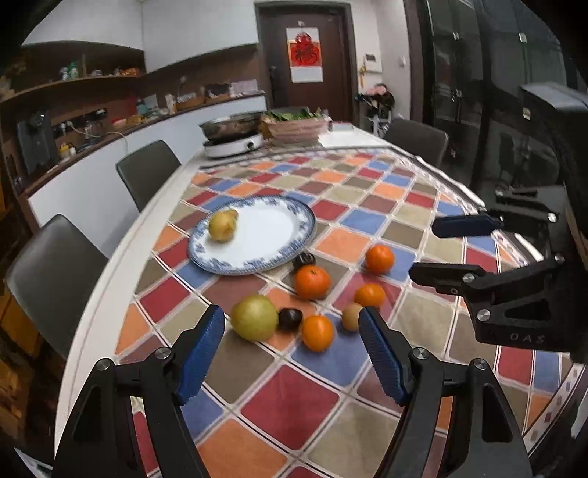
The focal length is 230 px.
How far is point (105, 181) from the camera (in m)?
0.819
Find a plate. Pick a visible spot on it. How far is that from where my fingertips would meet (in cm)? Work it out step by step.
Where the fingertips would meet: at (291, 308), depth ≈ 13.1 cm
Plate: at (274, 226), depth ≈ 38.2 cm
Ahead = object depth - fingertip depth = 38.2 - 13.1 = 25.1 cm
Right of the fingertips ≈ -2.9 cm
Down from the fingertips ≈ -7.4 cm
Total distance = √(ahead² + right² + down²) = √(25.1² + (-2.9)² + (-7.4)²) = 26.3 cm
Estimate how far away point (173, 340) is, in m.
0.228
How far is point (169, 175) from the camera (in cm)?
87.5
